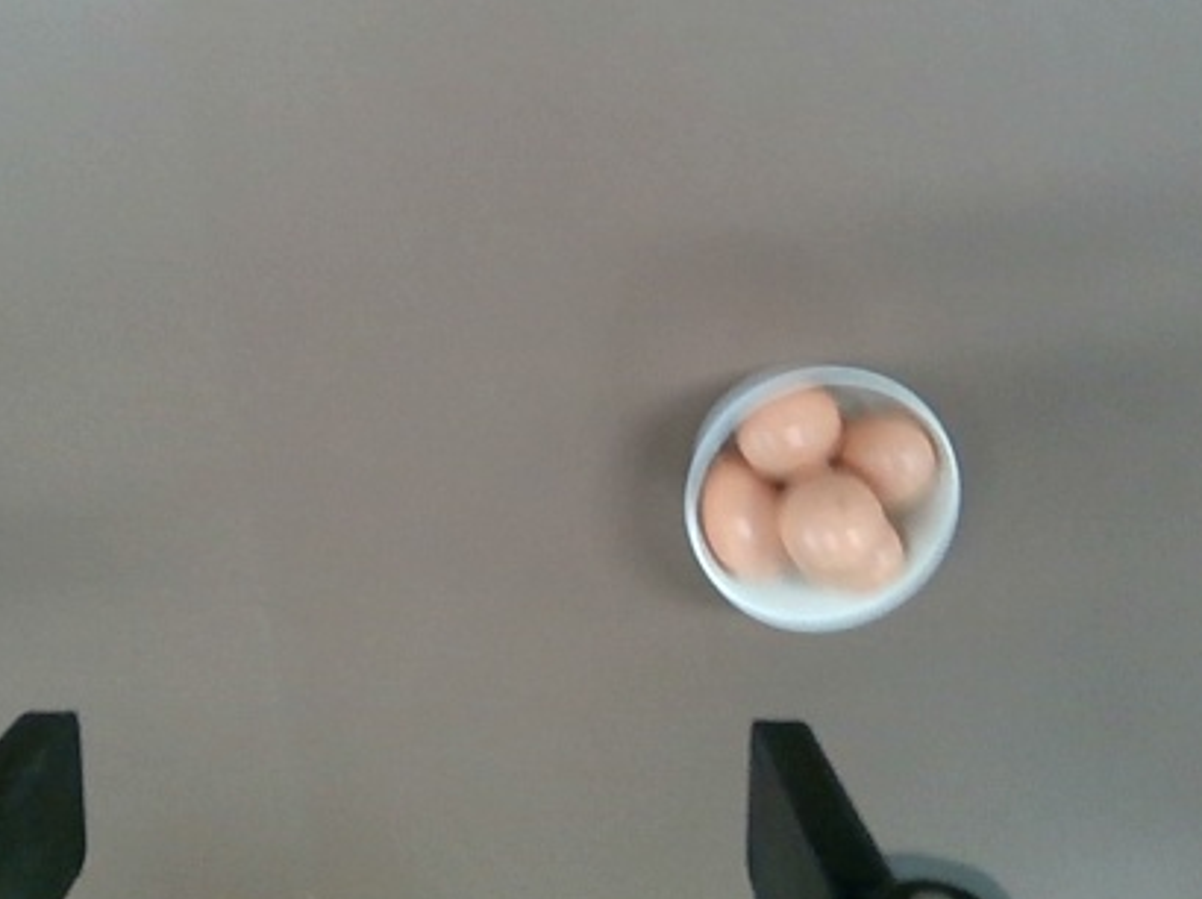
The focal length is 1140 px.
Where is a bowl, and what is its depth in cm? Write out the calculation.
Location: (792, 603)
Opposite edges: (686, 497), (959, 497)
Size in the image = 959 - 686 = 273 px
Actual size: about 11.9 cm
Depth = focal length * actual size / size in the image = 1140 * 11.9 / 273 = 49.7 cm
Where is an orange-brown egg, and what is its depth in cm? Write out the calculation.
Location: (792, 436)
Opposite edges: (747, 459), (839, 413)
Size in the image = sqrt((839 - 747)^2 + (459 - 413)^2) = 103 px
Actual size: about 4.5 cm
Depth = focal length * actual size / size in the image = 1140 * 4.5 / 103 = 49.8 cm
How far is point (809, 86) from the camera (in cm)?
48.7
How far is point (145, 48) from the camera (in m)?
0.48
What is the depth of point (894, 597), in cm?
50.0
